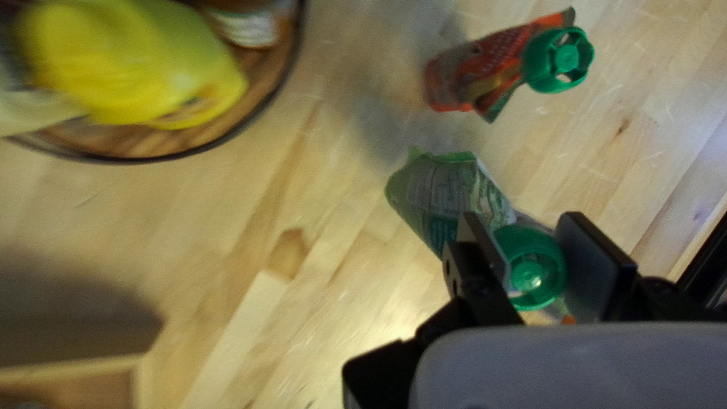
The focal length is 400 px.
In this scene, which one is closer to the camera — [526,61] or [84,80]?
[84,80]

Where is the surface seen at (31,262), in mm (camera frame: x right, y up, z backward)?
(-250, -38, -301)

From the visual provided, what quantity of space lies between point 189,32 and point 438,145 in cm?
22.1

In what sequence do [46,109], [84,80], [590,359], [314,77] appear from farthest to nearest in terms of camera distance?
[314,77] → [46,109] → [84,80] → [590,359]

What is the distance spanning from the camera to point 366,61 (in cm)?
31.2

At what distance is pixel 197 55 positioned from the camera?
0.563 ft

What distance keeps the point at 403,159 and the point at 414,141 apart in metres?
0.018

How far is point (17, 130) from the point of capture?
0.178 metres

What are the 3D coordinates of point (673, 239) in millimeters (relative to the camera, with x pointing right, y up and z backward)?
(320, -28, -407)

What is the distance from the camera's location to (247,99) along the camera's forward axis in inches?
11.05

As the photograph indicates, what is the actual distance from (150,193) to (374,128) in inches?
7.16

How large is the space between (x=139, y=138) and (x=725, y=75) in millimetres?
515

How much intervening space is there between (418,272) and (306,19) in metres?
0.229

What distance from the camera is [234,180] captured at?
1.030 ft

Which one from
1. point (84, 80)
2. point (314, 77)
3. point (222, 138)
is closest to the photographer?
point (84, 80)

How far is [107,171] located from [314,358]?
229mm

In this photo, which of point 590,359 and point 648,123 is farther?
point 648,123

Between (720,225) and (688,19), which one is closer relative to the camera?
(688,19)

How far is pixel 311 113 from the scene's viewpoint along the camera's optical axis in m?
0.313

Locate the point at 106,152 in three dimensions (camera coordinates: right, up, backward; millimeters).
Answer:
(-174, 41, -271)

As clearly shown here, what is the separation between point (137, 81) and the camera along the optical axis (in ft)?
0.456

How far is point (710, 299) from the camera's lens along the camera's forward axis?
412 mm

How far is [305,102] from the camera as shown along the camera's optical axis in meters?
0.310
